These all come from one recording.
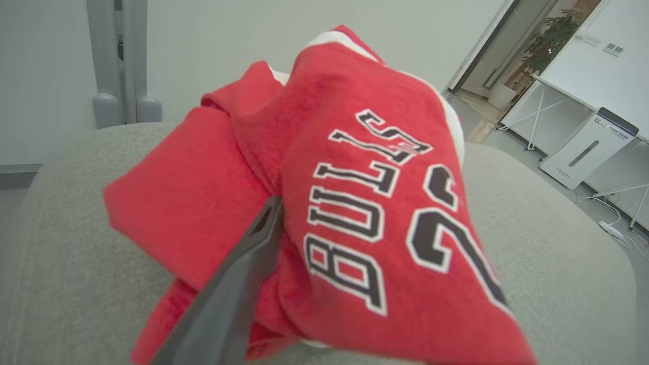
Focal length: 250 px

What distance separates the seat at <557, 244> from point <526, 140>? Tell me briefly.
Around 3.12 metres, point to point.

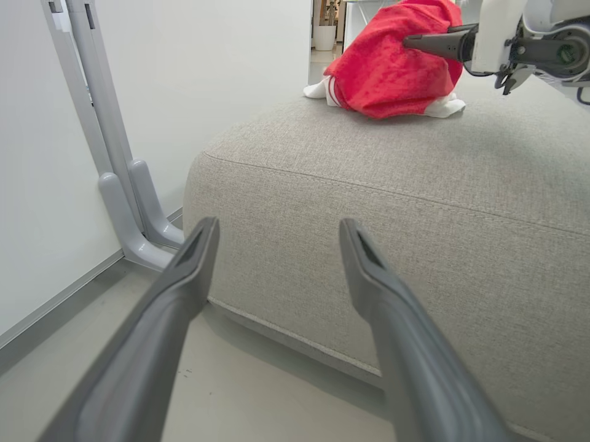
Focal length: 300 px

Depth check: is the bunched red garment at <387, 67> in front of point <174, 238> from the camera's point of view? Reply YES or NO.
YES

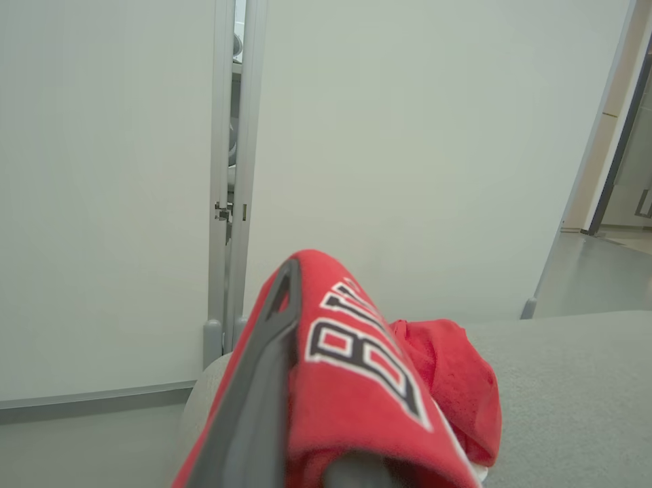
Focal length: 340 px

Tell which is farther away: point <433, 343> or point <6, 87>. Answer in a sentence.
The more distant is point <6, 87>.

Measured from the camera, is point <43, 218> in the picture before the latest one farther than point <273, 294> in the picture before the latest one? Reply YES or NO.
YES

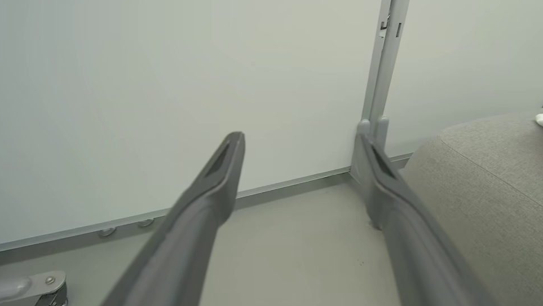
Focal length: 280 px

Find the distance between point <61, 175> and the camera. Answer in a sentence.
Its depth is about 0.54 metres.

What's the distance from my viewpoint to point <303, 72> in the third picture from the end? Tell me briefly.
Close to 1.15 metres.

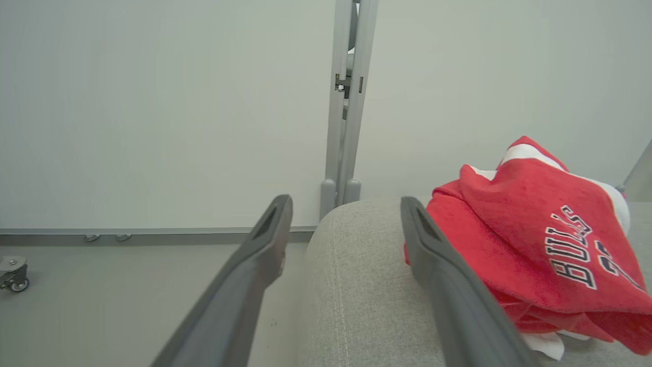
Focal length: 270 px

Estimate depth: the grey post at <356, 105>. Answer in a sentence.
I'd say 0.61 metres.

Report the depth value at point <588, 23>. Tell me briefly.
0.54 metres or so.

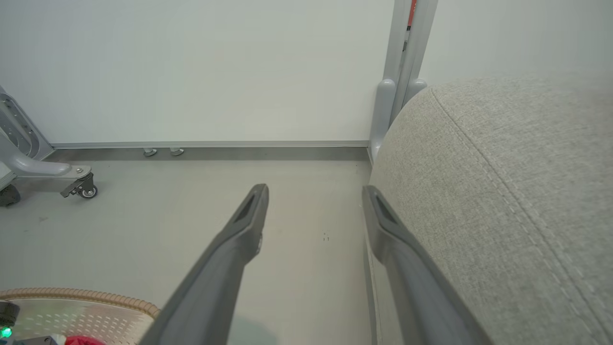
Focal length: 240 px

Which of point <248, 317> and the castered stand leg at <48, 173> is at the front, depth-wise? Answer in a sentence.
Point <248, 317> is the nearer one.

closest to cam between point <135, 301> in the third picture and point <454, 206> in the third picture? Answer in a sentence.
The nearer one is point <135, 301> in the third picture.

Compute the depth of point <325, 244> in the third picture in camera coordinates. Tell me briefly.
0.73 metres.

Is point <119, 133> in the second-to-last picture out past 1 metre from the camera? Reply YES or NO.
NO

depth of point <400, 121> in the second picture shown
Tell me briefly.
Somewhere near 0.35 metres.

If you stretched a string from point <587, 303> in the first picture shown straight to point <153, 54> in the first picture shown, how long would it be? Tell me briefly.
approx 0.71 metres

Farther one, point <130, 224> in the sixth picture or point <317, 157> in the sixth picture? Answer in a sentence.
My answer is point <317, 157> in the sixth picture.

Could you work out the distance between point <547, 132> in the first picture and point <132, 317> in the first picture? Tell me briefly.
roughly 3.48 metres

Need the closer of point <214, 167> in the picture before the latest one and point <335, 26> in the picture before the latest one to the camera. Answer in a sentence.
Point <335, 26> in the picture before the latest one is in front.

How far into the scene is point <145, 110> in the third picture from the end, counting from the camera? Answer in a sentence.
It's about 0.53 metres away.

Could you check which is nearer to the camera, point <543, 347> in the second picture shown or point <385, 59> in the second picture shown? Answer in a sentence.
Point <543, 347> in the second picture shown is closer.

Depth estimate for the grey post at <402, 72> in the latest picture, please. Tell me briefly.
Looks like 0.48 metres.

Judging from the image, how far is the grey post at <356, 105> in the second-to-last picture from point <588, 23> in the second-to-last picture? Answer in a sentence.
That's roughly 0.54 metres.

